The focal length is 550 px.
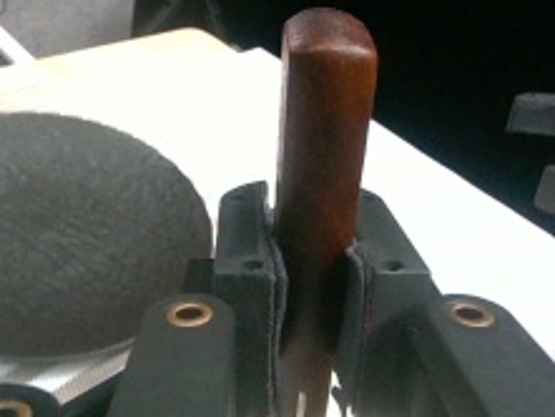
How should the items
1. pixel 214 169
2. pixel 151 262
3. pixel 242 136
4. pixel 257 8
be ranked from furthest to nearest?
pixel 257 8 > pixel 242 136 > pixel 214 169 > pixel 151 262

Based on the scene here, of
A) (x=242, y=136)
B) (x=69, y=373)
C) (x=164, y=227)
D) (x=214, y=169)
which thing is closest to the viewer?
(x=69, y=373)

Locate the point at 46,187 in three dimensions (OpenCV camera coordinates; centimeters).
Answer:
(-15.7, -1.4, 36.2)

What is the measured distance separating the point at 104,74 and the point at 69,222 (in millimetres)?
229

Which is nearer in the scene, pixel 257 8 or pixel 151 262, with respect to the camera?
pixel 151 262

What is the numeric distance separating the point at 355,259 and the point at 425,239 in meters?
0.41

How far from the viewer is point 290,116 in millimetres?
78

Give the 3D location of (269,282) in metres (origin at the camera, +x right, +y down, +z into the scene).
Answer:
(-0.001, 0.010, 0.077)

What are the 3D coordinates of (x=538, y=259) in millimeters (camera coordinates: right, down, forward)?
(237, 47, 509)

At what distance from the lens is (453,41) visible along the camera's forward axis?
1.10m

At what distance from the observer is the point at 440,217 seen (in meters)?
0.51

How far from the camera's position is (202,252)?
0.35 metres

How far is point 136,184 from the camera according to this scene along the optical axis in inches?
15.28

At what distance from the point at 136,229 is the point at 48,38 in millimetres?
1582

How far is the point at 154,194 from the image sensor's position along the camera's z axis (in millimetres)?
384

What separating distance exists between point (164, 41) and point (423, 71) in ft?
2.26

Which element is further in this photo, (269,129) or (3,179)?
(269,129)

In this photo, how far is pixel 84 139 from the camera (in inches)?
15.64

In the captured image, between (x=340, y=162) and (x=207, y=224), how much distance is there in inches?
11.59

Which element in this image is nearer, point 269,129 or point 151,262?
point 151,262

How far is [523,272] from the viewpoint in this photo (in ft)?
1.60

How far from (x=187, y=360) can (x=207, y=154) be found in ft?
1.34

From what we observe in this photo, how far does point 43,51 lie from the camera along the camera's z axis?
1.64 m
